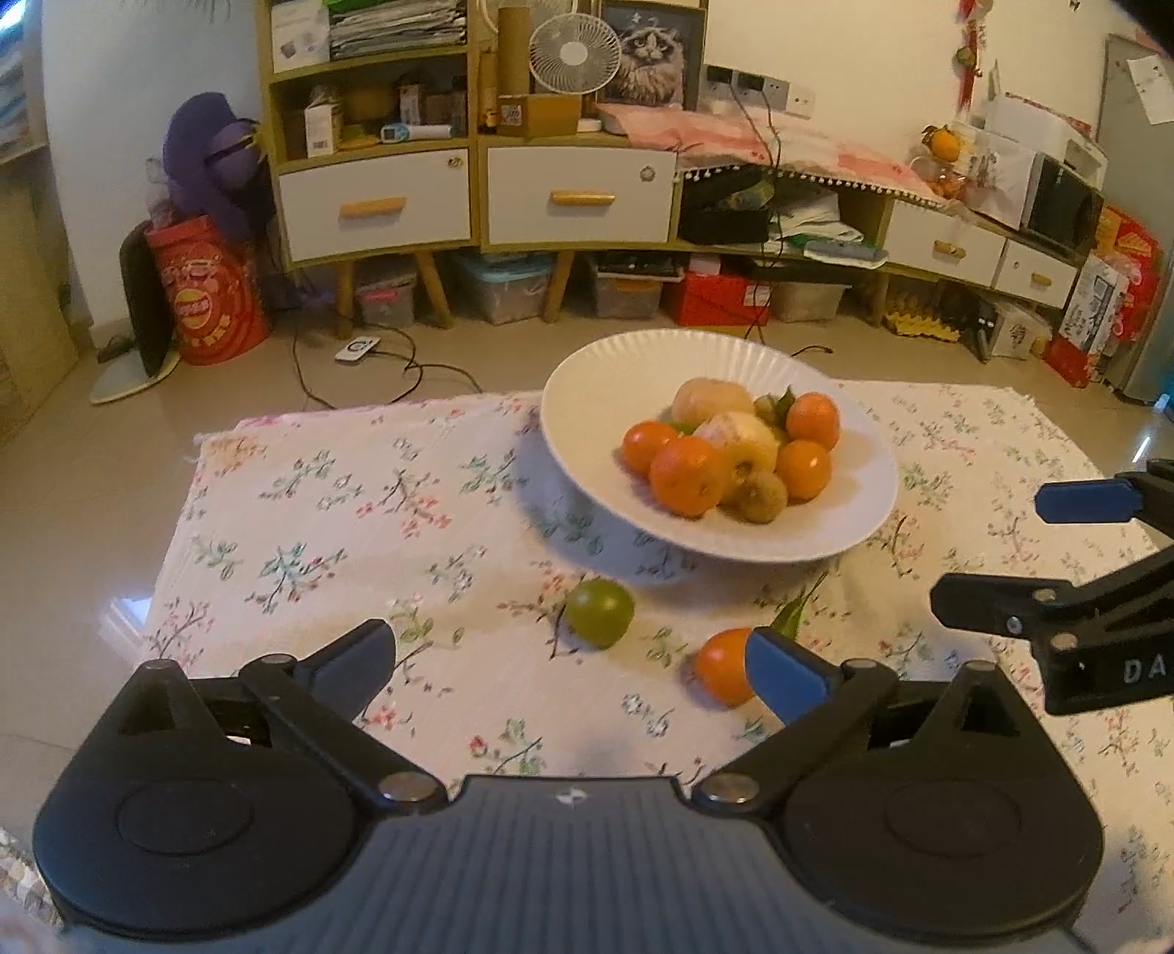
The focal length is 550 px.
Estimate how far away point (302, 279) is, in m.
0.979
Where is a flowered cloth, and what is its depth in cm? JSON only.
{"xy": [331, 527], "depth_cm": 27.6}
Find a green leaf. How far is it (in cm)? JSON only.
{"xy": [797, 614], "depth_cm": 25.2}
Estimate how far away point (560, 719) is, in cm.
21.5
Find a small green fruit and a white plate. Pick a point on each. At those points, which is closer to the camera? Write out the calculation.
Small green fruit: pixel (599, 614), depth ≈ 22.9 cm
White plate: pixel (588, 412), depth ≈ 31.6 cm
Depths: 22.9 < 31.6
Answer: small green fruit
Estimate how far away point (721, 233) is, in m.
1.003
